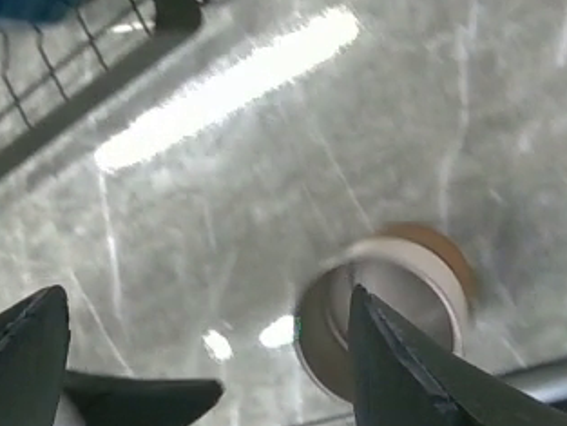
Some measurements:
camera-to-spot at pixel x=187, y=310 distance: 0.458 m
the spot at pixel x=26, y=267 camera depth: 0.501 m
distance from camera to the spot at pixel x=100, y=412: 0.280 m
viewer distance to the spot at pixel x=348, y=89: 0.387 m
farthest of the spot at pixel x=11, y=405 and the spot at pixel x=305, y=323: The spot at pixel x=305, y=323
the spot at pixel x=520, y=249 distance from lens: 0.374 m
